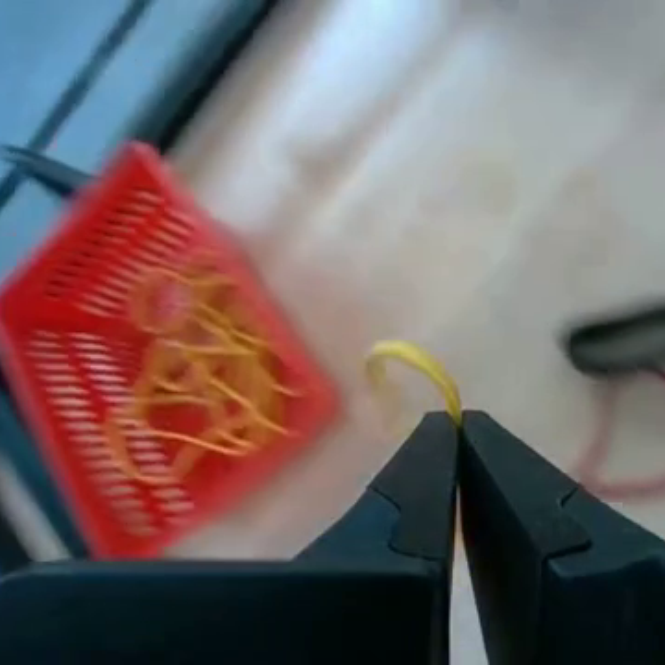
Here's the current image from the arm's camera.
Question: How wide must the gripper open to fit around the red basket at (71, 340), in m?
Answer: 0.114

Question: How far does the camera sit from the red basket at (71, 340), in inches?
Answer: 11.8

